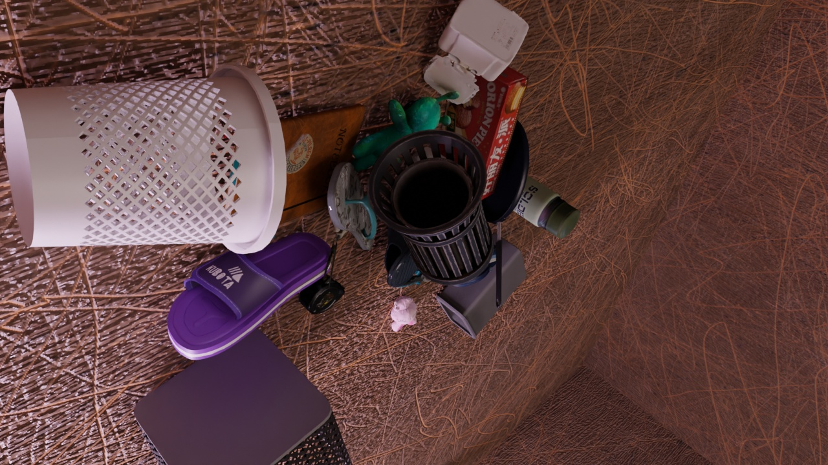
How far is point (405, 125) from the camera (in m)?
0.873
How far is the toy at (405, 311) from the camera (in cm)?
132.3
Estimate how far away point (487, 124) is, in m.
0.995
